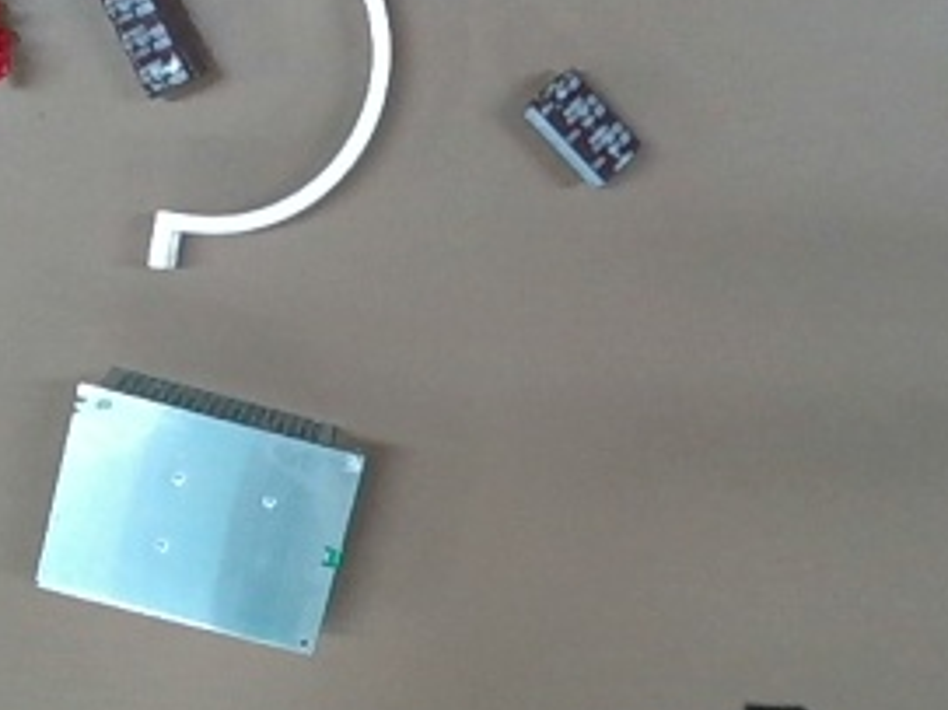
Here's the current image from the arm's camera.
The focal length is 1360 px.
Centring the grey metal box at (208,505) horizontally in the frame: does it need to travel right or left? -> Right.
Is the grey metal box at (208,505) narrow enough to fit in a gripper that opens to 20 cm? -> Yep.
